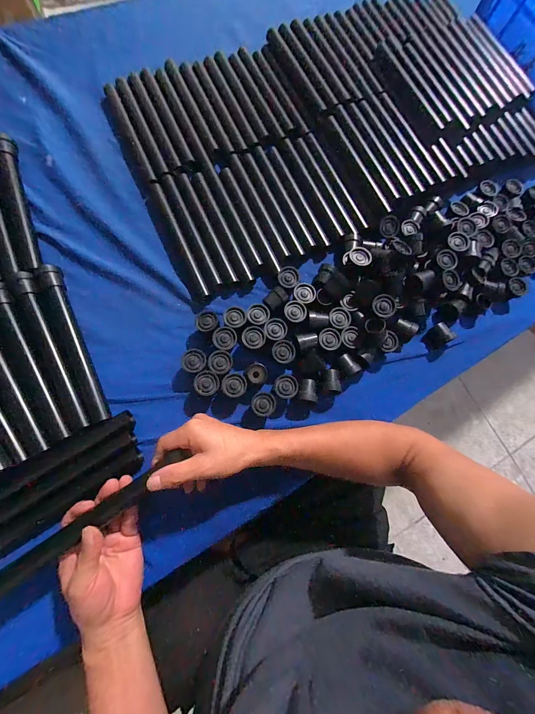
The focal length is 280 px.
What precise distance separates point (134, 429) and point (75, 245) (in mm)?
302

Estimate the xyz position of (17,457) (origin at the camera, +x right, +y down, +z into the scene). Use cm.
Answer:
(-31.7, 12.7, 35.9)

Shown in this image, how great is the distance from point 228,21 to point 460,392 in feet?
4.403

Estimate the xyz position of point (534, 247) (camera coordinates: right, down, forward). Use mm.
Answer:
(469, -192, 496)

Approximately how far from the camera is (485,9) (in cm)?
57.8

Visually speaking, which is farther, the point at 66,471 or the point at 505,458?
the point at 505,458

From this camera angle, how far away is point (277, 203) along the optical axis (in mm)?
495

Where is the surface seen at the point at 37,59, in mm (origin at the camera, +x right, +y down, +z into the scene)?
(-416, -536, 511)

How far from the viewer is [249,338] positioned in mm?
426

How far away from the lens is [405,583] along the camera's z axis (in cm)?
25.2

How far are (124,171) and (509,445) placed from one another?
158.5cm

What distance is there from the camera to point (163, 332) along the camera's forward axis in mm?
444

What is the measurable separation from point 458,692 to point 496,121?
81.1 centimetres

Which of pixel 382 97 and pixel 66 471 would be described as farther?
pixel 382 97

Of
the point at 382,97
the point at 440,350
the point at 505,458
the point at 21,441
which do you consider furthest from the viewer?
the point at 505,458

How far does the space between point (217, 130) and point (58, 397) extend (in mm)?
521

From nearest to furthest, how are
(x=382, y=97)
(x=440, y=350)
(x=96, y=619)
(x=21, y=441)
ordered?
(x=96, y=619) → (x=21, y=441) → (x=440, y=350) → (x=382, y=97)

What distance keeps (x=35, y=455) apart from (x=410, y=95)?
0.850 m

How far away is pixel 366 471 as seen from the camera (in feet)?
1.194

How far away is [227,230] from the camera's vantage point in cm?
47.3

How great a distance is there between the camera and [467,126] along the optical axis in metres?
0.513

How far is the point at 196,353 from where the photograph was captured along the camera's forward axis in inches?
16.21

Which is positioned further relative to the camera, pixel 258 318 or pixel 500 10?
pixel 500 10
